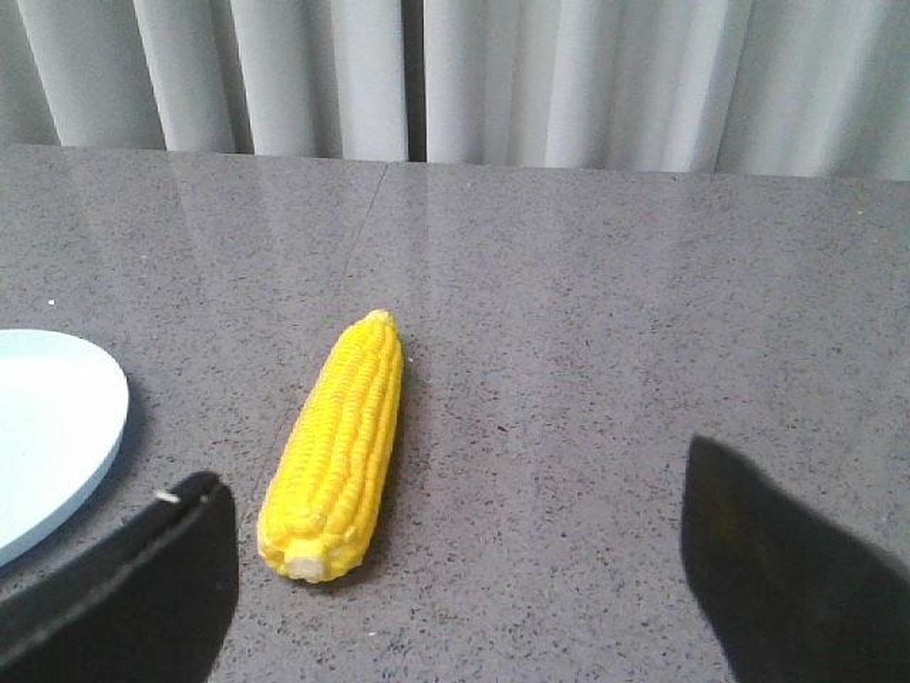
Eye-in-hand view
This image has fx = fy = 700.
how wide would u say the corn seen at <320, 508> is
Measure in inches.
Looks like 1.9 in.
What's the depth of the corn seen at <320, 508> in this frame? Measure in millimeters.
289 mm or so.
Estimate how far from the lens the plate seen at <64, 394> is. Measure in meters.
It's roughly 0.402 m from the lens.
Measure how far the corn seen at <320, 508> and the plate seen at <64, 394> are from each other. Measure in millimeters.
Close to 204 mm.
